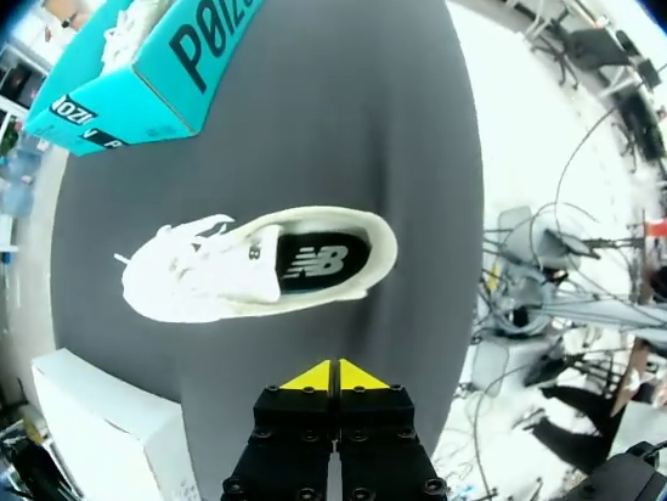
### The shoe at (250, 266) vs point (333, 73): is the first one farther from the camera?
Nope

